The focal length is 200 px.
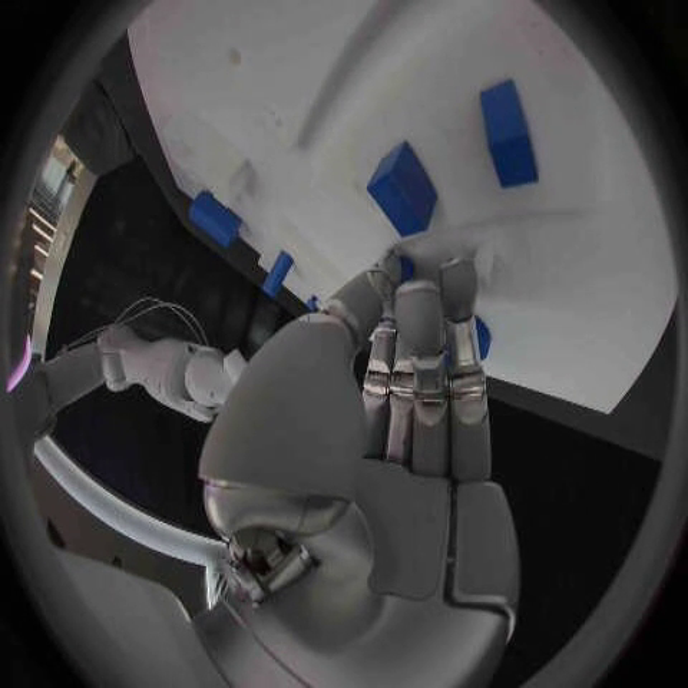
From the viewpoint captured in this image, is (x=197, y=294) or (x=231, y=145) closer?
(x=231, y=145)

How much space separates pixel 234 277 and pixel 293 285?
0.487 meters

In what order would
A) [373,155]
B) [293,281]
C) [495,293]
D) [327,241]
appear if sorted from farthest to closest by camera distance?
[293,281]
[327,241]
[495,293]
[373,155]

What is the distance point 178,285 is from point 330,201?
0.652m

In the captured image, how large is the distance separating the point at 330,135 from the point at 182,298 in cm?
69.3

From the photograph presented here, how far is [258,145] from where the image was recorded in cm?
8.2

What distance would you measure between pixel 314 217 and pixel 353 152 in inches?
2.44

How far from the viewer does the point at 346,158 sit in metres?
0.070

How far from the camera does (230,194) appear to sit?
11.9 cm

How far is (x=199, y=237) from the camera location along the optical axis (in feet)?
1.444

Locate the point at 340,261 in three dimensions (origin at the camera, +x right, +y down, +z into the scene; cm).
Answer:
(-0.6, -5.7, 15.9)

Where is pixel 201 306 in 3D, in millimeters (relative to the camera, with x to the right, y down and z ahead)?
(-502, -110, 559)

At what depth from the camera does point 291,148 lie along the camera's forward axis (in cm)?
7.8

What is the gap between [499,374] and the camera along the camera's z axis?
0.542ft

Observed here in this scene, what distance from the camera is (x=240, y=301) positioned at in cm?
66.0

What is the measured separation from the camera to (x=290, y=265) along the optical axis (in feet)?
0.606

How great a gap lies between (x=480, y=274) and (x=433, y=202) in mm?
38

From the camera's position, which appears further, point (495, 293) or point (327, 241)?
point (327, 241)

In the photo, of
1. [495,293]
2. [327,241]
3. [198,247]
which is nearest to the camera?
[495,293]

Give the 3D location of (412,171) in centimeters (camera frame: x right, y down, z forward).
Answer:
(2.1, -4.5, 5.2)

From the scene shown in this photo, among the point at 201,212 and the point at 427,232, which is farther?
the point at 201,212

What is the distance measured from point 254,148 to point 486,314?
0.544ft

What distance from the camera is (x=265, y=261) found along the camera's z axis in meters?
0.252
